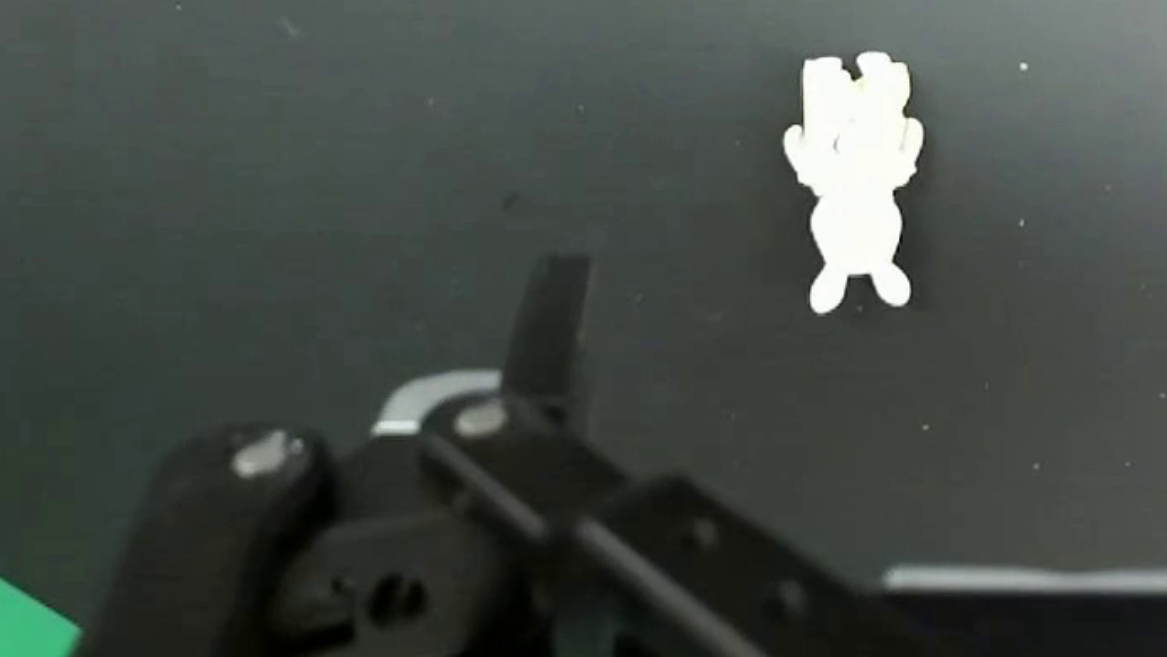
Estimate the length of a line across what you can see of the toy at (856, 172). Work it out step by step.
Physical span ~ 7.5 cm
Opposite edges: (847, 73), (866, 274)
Apparent span = sqrt((866 - 847)**2 + (274 - 73)**2) = 202 px
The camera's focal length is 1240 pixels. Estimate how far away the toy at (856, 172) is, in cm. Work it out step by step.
Depth = focal length * physical span / apparent span = 1240 * 7.5 / 202 = 46.0 cm
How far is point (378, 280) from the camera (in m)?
0.543
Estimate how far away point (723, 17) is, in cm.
47.5
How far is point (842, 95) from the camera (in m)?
0.453
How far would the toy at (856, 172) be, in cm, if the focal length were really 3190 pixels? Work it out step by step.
Depth = focal length * physical span / apparent span = 3190 * 7.5 / 202 = 118.4 cm
